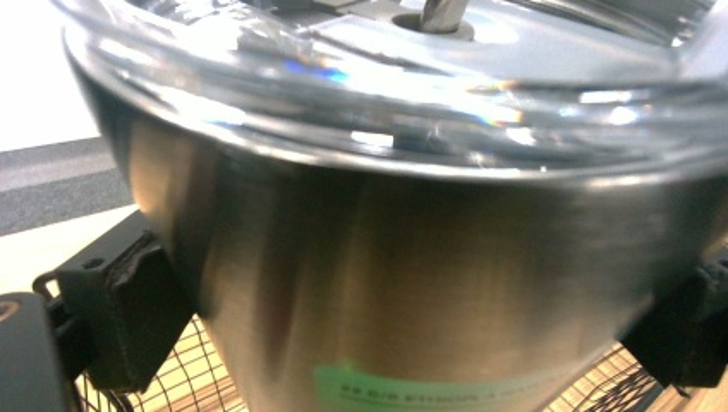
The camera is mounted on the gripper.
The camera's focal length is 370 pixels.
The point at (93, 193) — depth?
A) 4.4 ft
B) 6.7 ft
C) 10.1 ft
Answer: A
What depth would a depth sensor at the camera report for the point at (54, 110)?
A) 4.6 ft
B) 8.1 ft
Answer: A
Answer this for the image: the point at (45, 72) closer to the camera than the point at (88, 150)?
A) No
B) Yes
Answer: B
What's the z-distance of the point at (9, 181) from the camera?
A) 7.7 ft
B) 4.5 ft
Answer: B
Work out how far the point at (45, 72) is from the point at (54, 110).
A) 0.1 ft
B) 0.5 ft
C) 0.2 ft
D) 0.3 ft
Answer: B
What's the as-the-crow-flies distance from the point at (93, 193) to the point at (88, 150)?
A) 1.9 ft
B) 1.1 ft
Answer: B
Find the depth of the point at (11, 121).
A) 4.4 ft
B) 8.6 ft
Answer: A
